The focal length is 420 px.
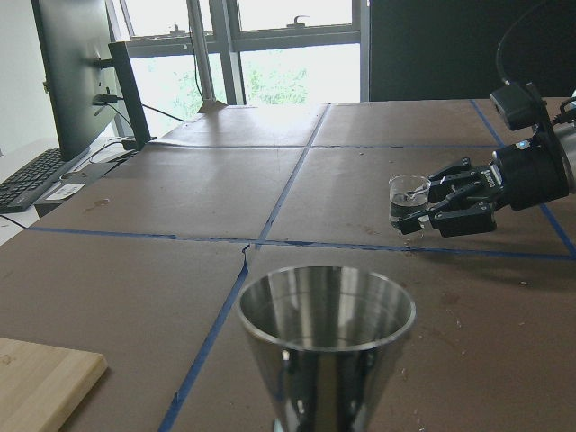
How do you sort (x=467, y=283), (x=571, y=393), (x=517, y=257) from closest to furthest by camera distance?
(x=571, y=393) → (x=467, y=283) → (x=517, y=257)

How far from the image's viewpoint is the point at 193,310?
0.47 meters

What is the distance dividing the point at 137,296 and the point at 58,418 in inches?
6.80

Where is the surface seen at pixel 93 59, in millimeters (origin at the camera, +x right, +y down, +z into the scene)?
(-462, -376, 989)

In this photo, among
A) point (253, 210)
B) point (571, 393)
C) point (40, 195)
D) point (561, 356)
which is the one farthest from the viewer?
point (40, 195)

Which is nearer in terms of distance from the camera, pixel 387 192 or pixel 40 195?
pixel 387 192

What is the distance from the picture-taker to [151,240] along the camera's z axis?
2.028ft

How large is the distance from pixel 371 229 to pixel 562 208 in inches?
11.07

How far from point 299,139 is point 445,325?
2.122 feet

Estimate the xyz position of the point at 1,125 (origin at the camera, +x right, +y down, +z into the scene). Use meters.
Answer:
(-1.385, -0.448, 2.008)

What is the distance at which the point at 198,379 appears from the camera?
1.268 ft

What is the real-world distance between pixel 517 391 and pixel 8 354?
0.47 meters

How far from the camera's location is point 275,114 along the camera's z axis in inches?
47.22

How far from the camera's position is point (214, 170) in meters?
0.85

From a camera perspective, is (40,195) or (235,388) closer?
(235,388)

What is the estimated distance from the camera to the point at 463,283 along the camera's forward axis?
0.48m

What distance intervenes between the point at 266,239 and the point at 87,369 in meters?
0.28

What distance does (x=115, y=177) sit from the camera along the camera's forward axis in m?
0.85

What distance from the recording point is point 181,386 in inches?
14.94

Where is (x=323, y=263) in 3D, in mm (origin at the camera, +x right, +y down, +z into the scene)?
(45, 57, 534)

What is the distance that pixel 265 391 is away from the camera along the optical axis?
0.37 metres

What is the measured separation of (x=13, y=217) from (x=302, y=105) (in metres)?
0.82

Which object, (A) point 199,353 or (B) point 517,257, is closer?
(A) point 199,353
